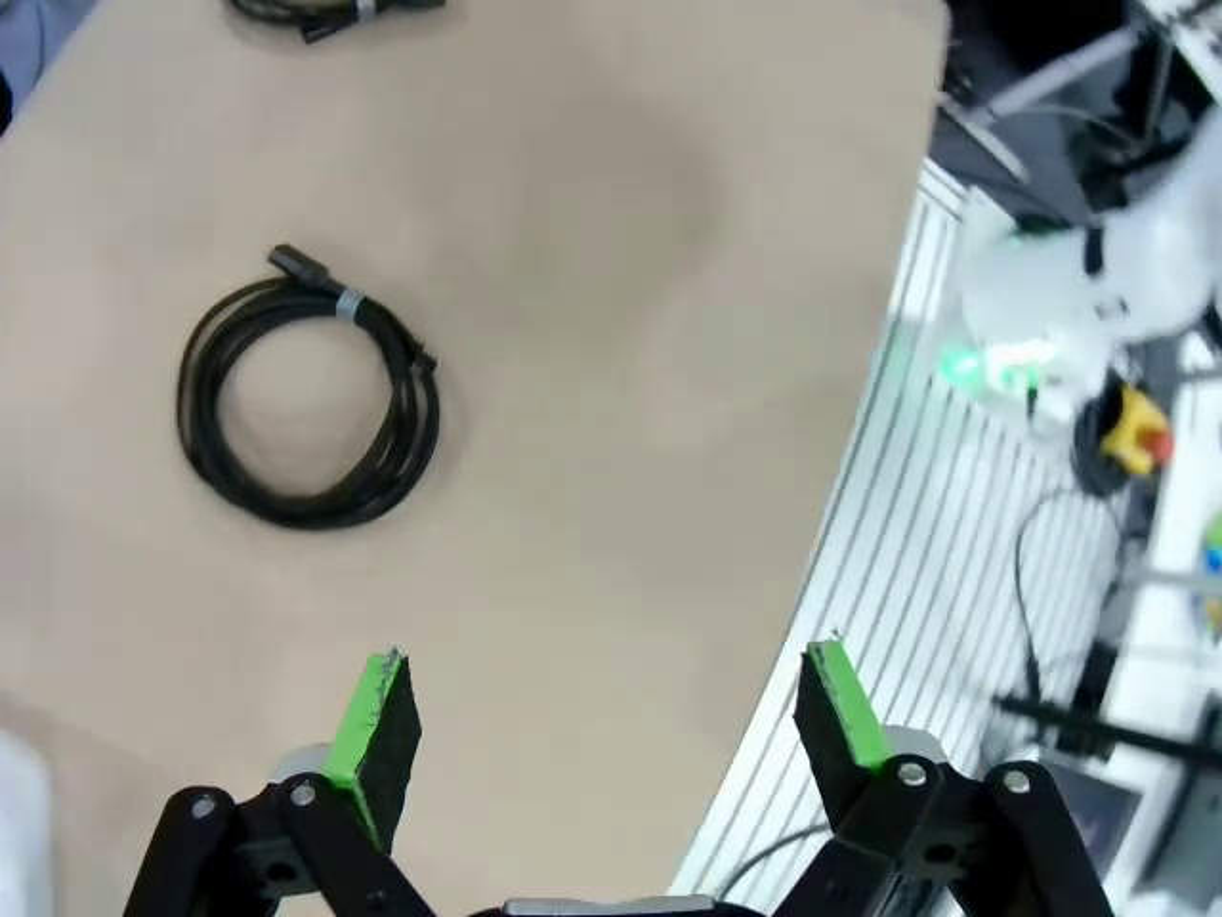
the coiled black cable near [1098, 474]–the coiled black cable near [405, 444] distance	31 inches
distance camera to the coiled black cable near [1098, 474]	28 inches
